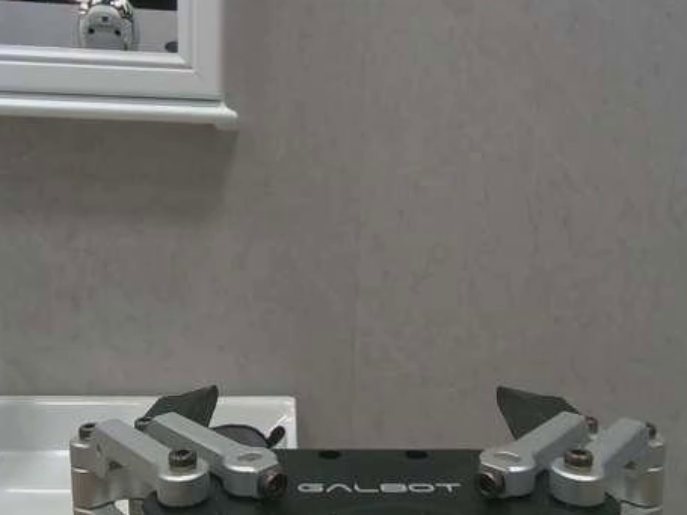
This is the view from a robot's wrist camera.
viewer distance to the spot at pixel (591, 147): 847 millimetres
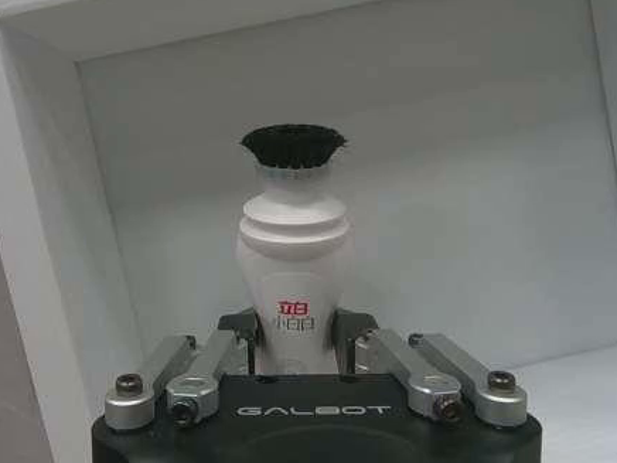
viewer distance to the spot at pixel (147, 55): 272 millimetres
